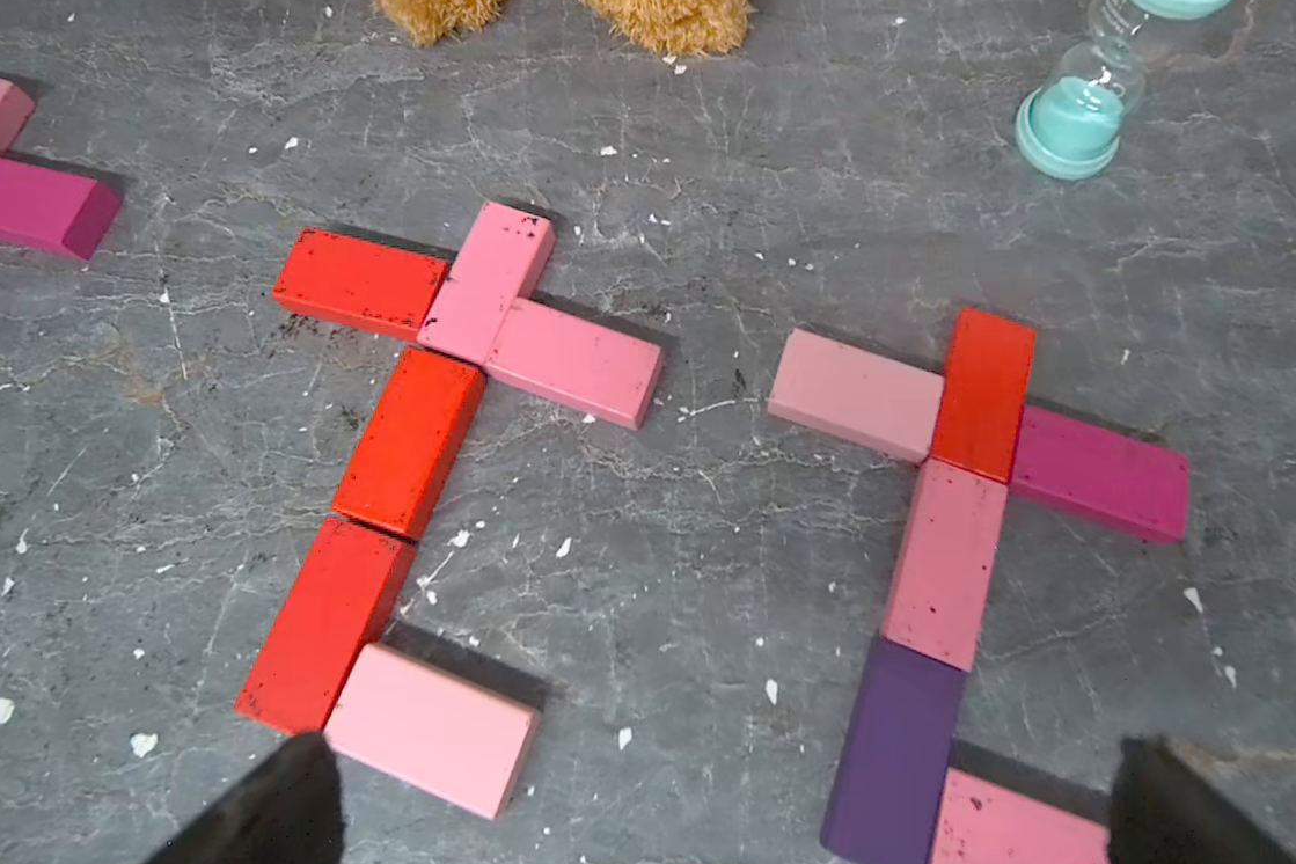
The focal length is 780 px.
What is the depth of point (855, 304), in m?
0.314
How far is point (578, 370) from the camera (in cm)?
28.7
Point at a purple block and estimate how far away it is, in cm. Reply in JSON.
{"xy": [881, 817], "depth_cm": 23.5}
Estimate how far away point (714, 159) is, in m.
0.338
